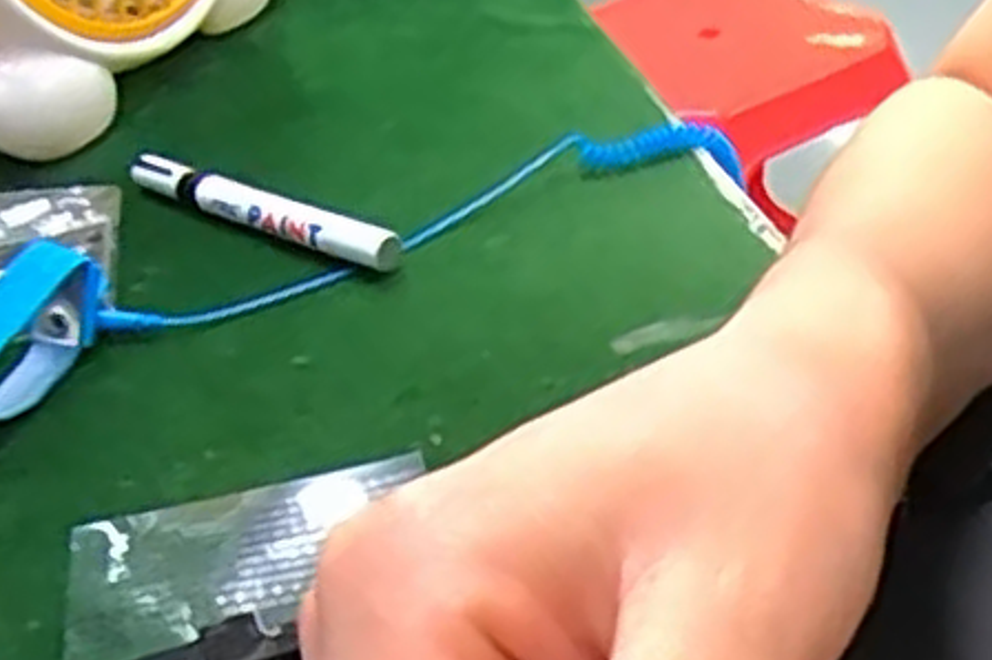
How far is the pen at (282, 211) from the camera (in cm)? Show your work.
Edges: (130, 170), (399, 256)
Real size across the view ≈ 11.3 cm
Size in the image = √((399 - 130)² + (256 - 170)²) = 282 px
Focal length ≈ 1360 px
Distance from the camera = focal length · real size / size in the image = 1360 · 11.3 / 282 = 54.5 cm
